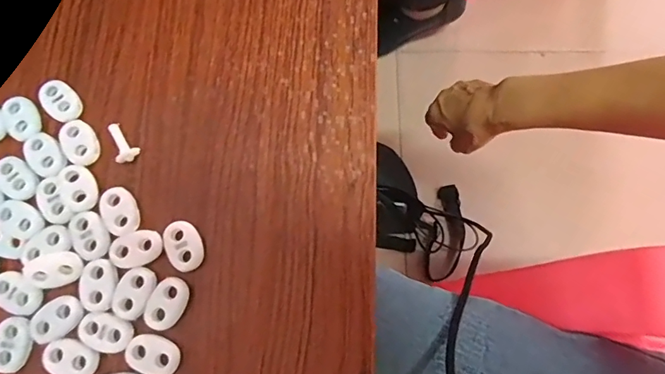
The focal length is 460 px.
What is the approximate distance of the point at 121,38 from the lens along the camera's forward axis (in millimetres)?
235

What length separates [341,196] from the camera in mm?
217

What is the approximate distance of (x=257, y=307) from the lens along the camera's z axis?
0.664 feet

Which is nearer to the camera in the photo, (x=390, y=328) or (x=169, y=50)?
(x=169, y=50)

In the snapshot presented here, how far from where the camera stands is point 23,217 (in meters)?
0.208

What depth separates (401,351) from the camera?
297 millimetres

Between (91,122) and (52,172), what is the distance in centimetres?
2.9

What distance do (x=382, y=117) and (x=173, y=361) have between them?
61.5 cm

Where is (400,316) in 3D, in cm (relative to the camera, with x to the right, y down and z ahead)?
(4.5, 8.6, 30.8)

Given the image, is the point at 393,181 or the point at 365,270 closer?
the point at 365,270

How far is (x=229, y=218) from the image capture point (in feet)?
0.698

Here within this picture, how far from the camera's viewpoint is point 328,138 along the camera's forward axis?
22.3cm

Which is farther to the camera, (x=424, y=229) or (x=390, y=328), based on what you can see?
(x=424, y=229)

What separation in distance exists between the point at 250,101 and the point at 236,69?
20mm

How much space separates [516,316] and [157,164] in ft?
0.889

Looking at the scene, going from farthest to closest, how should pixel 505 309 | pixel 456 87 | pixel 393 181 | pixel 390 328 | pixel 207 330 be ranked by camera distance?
1. pixel 393 181
2. pixel 456 87
3. pixel 505 309
4. pixel 390 328
5. pixel 207 330

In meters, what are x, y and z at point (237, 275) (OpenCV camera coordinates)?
(-0.042, 0.039, 0.206)

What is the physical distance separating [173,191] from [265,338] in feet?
0.260

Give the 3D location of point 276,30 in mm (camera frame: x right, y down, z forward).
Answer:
(-29, -81, 237)

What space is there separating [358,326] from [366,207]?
53mm

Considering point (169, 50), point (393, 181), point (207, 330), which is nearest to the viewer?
point (207, 330)

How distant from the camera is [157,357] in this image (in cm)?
19.3

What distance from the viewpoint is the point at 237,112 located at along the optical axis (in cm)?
22.4
